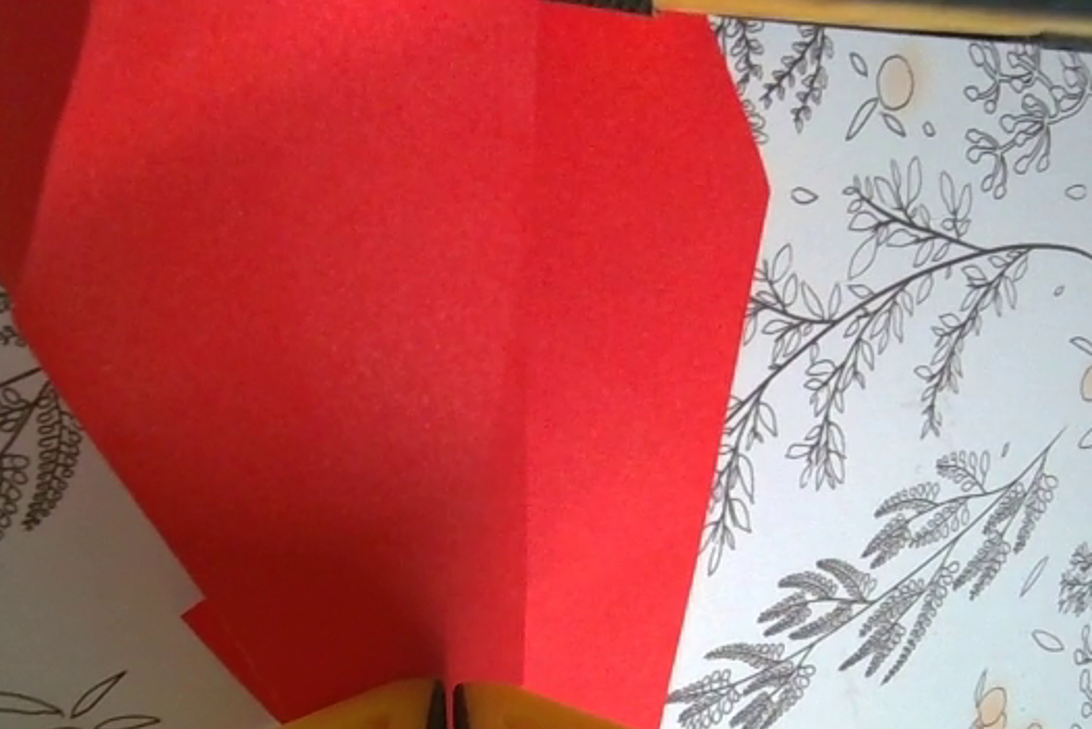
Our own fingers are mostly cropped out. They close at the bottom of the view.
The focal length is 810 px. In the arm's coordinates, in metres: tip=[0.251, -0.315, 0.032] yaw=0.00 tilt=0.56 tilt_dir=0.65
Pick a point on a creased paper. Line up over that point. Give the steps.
Creased paper: pixel (389, 337)
Going straight down, the gripper lands at: (404, 673)
Error right in the picture ~ -0.002 m
Error up in the picture ~ 0.043 m
Picture right, in the arm's axes = (cos(yaw), sin(yaw)) = (cos(0.00), sin(0.00)) = (1.000, 0.000)
Picture up, in the arm's axes = (-sin(yaw), cos(yaw)) = (0.000, 1.000)
Move = error right * picture right + error up * picture up = -0.002 * (1.000, 0.000) + 0.043 * (0.000, 1.000) = (-0.002, 0.043) m
Goal = tip + move = (0.251, -0.315) + (-0.002, 0.043) = (0.249, -0.272) m
Distance to move = sqrt((-0.002)**2 + 0.043**2) = 0.043 m
Lined up to begin with (within 0.02 m)? 0.043 >= 0.02, so no
